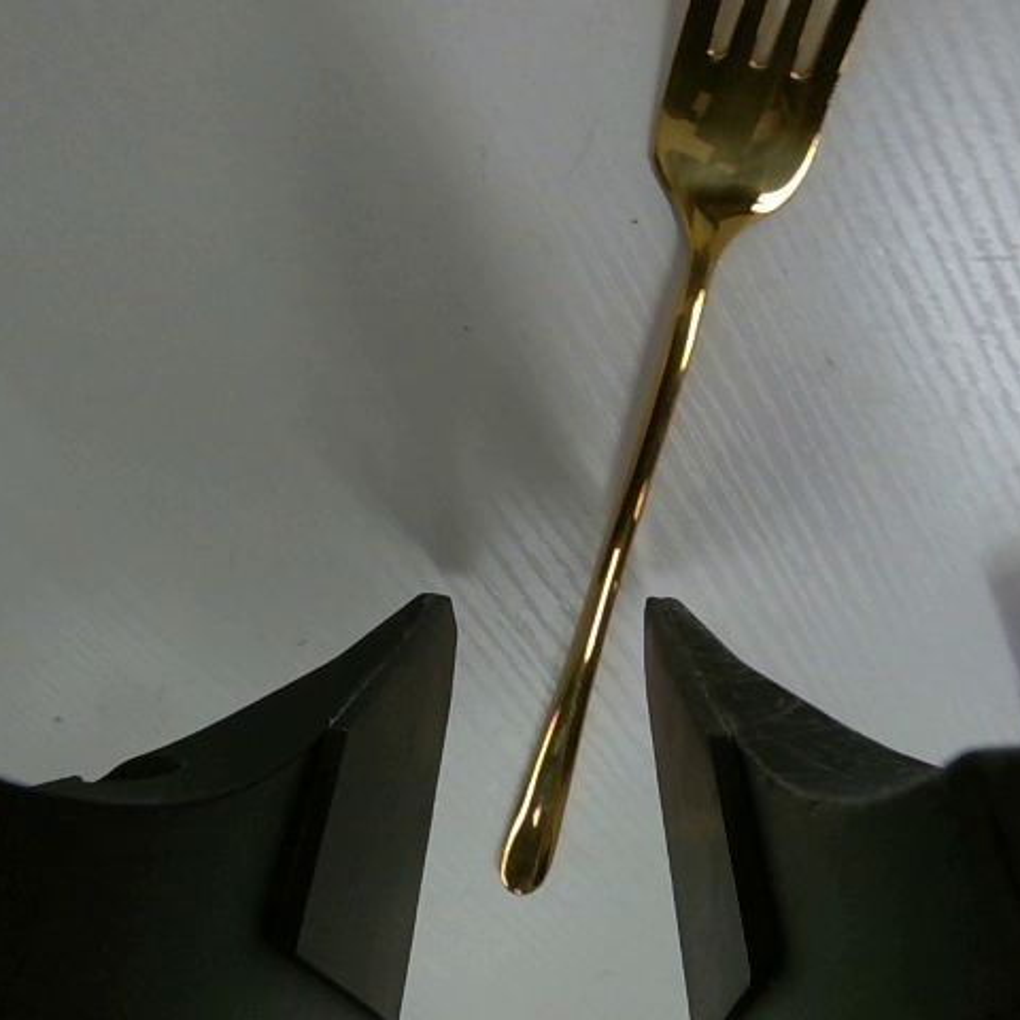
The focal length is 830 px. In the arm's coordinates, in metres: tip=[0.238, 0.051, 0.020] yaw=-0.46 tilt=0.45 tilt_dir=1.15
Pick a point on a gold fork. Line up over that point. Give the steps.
Gold fork: at (736, 137)
Spot straight below the gripper: (545, 587)
Error right in the picture ~ 0.031 m
Error up in the picture ~ 0.078 m
Picture right, in the arm's axes = (cos(yaw), sin(yaw)) = (cos(-0.46), sin(-0.46)) = (0.896, -0.444)
Picture up, in the arm's axes = (-sin(yaw), cos(yaw)) = (0.444, 0.896)
Move = error right * picture right + error up * picture up = 0.031 * (0.896, -0.444) + 0.078 * (0.444, 0.896) = (0.062, 0.056) m
New position = tip + move = (0.238, 0.051) + (0.062, 0.056) = (0.300, 0.107) m
Length of the move = sqrt(0.062**2 + 0.056**2) = 0.084 m
Already lined up (within 0.02 m)? 0.084 >= 0.02, so no
